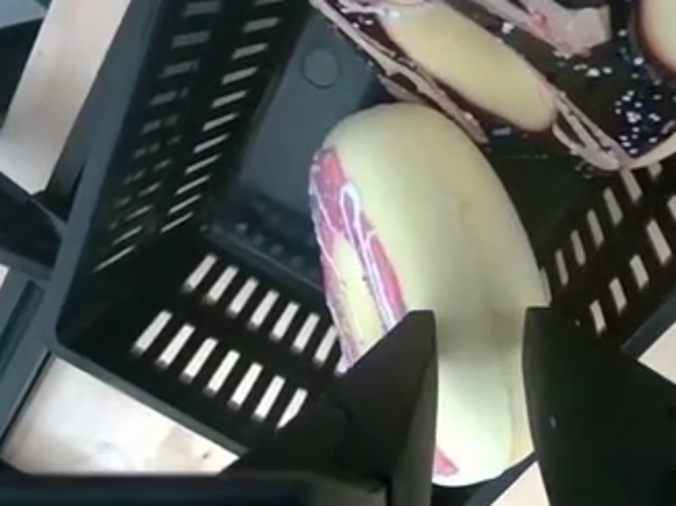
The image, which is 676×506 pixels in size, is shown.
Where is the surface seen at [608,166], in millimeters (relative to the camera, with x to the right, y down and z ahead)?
(46, -15, 109)

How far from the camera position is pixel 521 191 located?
0.552 ft

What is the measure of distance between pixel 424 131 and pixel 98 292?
0.096m

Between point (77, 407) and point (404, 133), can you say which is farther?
point (77, 407)

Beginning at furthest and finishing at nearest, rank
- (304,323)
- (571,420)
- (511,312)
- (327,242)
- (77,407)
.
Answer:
1. (77,407)
2. (304,323)
3. (327,242)
4. (511,312)
5. (571,420)

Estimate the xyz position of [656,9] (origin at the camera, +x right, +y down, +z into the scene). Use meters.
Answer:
(0.043, -0.033, 0.084)

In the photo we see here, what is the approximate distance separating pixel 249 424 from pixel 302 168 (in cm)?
6.9

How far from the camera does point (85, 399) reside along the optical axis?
0.267m

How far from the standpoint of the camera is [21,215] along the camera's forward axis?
0.609 feet

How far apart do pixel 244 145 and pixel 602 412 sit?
0.139 metres

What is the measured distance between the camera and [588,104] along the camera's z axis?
0.323 feet

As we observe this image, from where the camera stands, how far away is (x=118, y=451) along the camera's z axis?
27.8 centimetres

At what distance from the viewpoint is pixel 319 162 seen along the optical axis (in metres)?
0.137

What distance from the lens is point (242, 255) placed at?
0.205 meters

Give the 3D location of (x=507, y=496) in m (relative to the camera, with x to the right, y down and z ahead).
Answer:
(0.060, 0.085, 0.232)

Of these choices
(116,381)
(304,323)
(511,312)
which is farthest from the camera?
(304,323)

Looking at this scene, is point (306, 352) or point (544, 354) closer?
point (544, 354)

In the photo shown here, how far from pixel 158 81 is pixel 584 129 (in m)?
0.083

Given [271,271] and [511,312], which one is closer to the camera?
[511,312]

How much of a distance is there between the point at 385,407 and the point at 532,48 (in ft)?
0.187

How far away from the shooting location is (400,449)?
0.063 meters

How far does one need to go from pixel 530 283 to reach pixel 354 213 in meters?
0.035

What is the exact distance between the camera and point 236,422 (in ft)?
0.585
